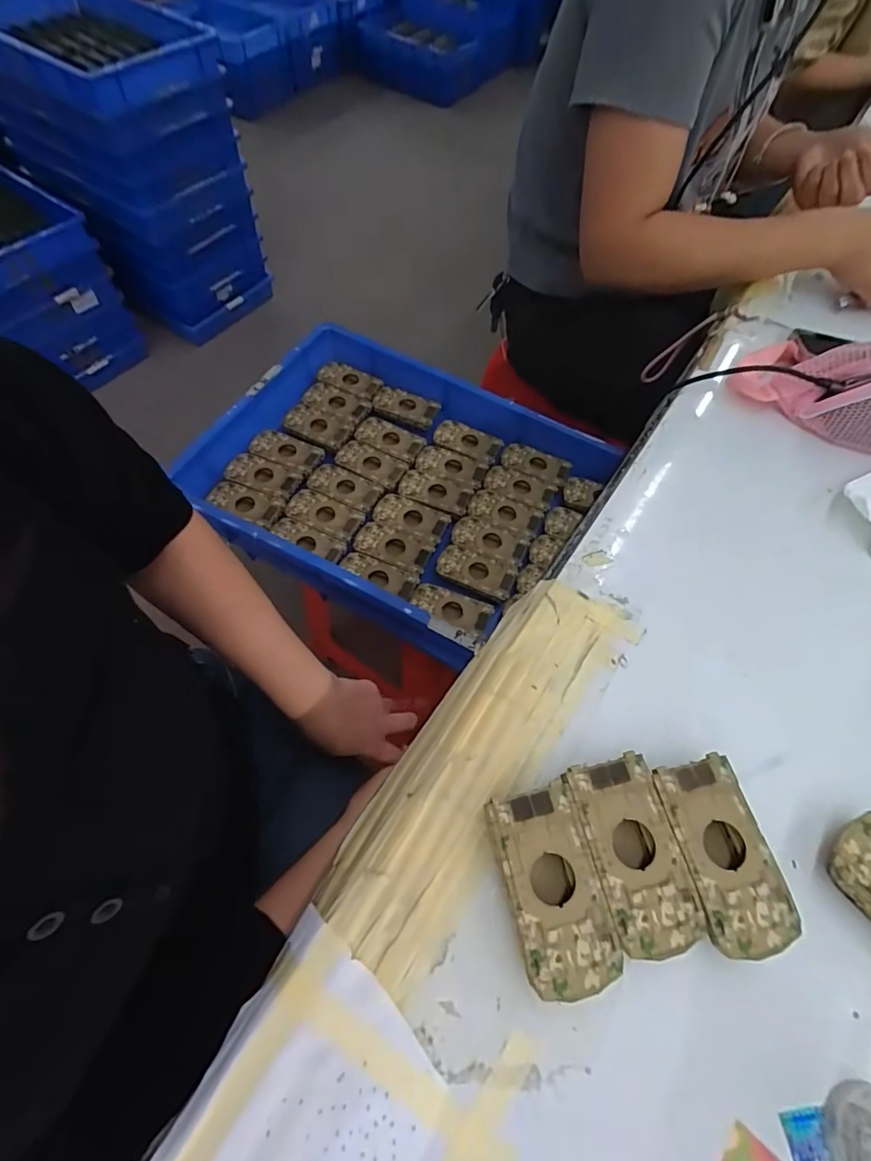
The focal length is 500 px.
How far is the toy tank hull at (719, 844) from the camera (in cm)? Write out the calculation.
Edge pixels: (694, 762), (765, 959)
True size ≈ 12.2 cm
Size in pixels = √((765 - 694)² + (959 - 762)²) = 209 px
Distance = focal length × true size / size in pixels = 500 × 12.2 / 209 = 29.2 cm
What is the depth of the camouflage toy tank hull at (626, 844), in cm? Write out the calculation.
Edge pixels: (603, 762), (671, 958)
True size ≈ 12.0 cm
Size in pixels = √((671 - 603)² + (958 - 762)²) = 207 px
Distance = focal length × true size / size in pixels = 500 × 12.0 / 207 = 29.0 cm
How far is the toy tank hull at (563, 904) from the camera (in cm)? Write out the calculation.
Edge pixels: (518, 795), (582, 999)
True size ≈ 11.9 cm
Size in pixels = √((582 - 518)² + (999 - 795)²) = 214 px
Distance = focal length × true size / size in pixels = 500 × 11.9 / 214 = 27.8 cm
